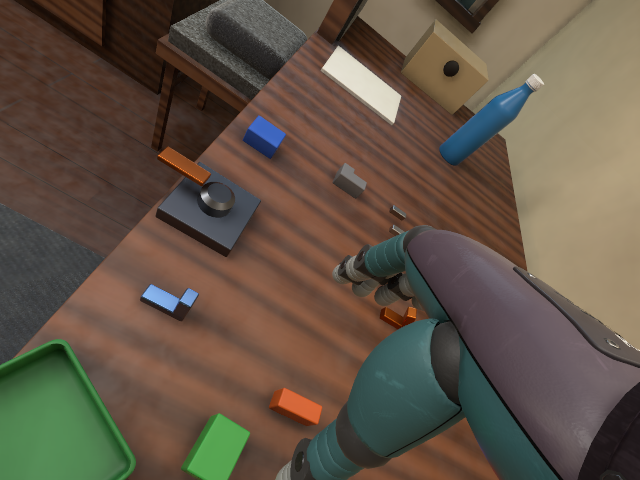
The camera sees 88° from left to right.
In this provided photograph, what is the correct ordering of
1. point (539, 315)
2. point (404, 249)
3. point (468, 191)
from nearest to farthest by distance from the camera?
1. point (539, 315)
2. point (404, 249)
3. point (468, 191)

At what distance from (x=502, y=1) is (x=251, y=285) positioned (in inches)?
69.44

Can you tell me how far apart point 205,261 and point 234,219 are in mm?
67

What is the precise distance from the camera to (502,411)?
0.228ft

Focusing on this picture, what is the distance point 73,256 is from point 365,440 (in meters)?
1.199

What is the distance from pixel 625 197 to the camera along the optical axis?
0.797 metres

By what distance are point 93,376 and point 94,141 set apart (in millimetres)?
1251

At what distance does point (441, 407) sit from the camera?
89mm

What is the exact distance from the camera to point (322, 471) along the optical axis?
121 mm

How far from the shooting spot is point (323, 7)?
1674 mm

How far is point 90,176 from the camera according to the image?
1.187 metres

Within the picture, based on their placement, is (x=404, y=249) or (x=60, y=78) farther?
(x=60, y=78)

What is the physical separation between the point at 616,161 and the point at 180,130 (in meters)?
1.558

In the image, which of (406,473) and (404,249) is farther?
(406,473)

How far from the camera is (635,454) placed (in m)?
0.049

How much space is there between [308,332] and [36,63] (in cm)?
159.9

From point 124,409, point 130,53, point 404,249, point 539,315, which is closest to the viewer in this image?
point 539,315

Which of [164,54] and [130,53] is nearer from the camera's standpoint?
[164,54]

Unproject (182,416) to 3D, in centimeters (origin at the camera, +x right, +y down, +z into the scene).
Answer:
(-13.5, 17.4, 32.8)

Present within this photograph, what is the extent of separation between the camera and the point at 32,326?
0.894 metres

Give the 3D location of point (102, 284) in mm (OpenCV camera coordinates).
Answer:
(-227, 47, 348)

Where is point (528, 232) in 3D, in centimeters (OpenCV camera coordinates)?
(62.7, -2.3, 100.0)

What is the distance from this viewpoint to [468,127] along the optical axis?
2.739ft
